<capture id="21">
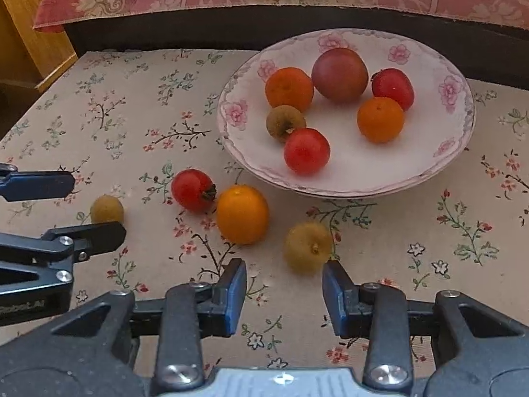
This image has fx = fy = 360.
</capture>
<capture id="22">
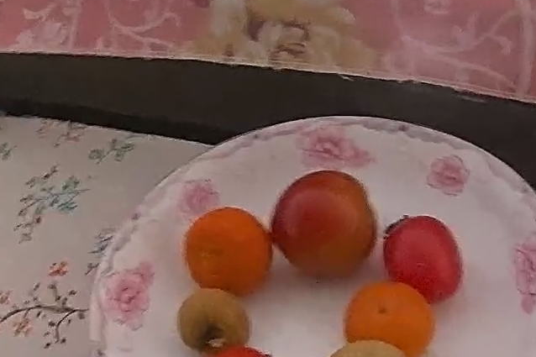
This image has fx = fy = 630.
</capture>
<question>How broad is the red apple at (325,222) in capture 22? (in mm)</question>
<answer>42 mm</answer>
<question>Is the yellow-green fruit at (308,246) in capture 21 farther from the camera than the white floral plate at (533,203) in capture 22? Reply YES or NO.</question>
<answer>NO</answer>
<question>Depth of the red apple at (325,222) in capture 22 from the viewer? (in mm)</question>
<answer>240 mm</answer>
